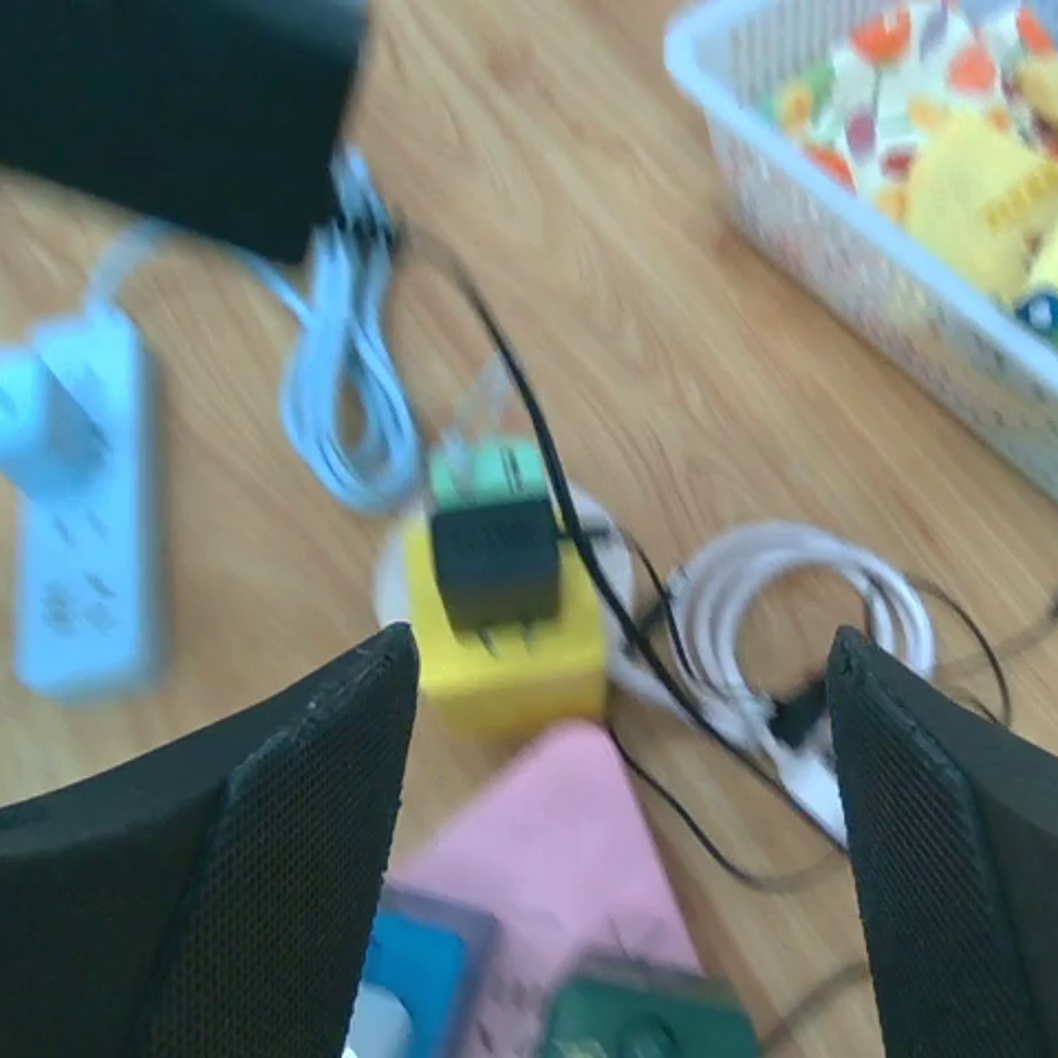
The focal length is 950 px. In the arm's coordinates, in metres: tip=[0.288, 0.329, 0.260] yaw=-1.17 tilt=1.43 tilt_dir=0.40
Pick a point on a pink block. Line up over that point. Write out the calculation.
Pink block: at (547, 858)
Where the gripper would land: (625, 892)
Offset right in the image ≈ -0.026 m
Offset up in the image ≈ 0.011 m
Image right, in the arm's axes = (cos(yaw), sin(yaw)) = (cos(-1.17), sin(-1.17)) = (0.390, -0.921)
Image up, in the arm's axes = (-sin(yaw), cos(yaw)) = (0.921, 0.390)
Move = offset right × image right + offset up × image up = -0.026 × (0.390, -0.921) + 0.011 × (0.921, 0.390) = (0.000, 0.028) m
Target = tip + move = (0.288, 0.329) + (0.000, 0.028) = (0.288, 0.357) m
Distance to move = √(0.000² + 0.028²) = 0.028 m
Lined up before moving (within 0.02 m)? 0.028 ≥ 0.02, so no
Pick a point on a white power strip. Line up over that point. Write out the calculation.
White power strip: at (60, 391)
Where the gripper would land: (625, 892)
Offset right in the image ≈ -0.227 m
Offset up in the image ≈ 0.179 m
Image right, in the arm's axes = (cos(yaw), sin(yaw)) = (cos(-1.17), sin(-1.17)) = (0.390, -0.921)
Image up, in the arm's axes = (-sin(yaw), cos(yaw)) = (0.921, 0.390)
Move = offset right × image right + offset up × image up = -0.227 × (0.390, -0.921) + 0.179 × (0.921, 0.390) = (0.076, 0.279) m
Target = tip + move = (0.288, 0.329) + (0.076, 0.279) = (0.364, 0.608) m
Distance to move = √(0.076² + 0.279²) = 0.289 m
Lined up before moving (within 0.02 m)? 0.289 ≥ 0.02, so no
